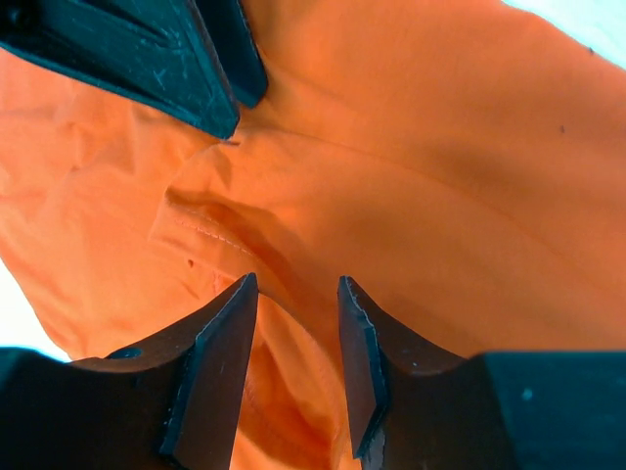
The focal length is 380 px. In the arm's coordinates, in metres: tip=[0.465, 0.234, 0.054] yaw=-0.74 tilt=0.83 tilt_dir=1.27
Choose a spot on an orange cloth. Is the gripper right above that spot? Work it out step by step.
Orange cloth: pixel (428, 152)
Going straight down, the gripper lands at: (325, 268)
Offset right in the picture ≈ 0.043 m
Offset up in the picture ≈ 0.050 m
Picture right, in the arm's axes = (cos(yaw), sin(yaw)) = (cos(-0.74), sin(-0.74)) = (0.738, -0.674)
Picture up, in the arm's axes = (-sin(yaw), cos(yaw)) = (0.674, 0.738)
Move = offset right · picture right + offset up · picture up = 0.043 · (0.738, -0.674) + 0.050 · (0.674, 0.738) = (0.065, 0.008) m
Target = tip + move = (0.465, 0.234) + (0.065, 0.008) = (0.530, 0.242) m
Distance to move = √(0.065² + 0.008²) = 0.065 m
Lined up (within 0.02 m)? 0.065 ≥ 0.02, so no
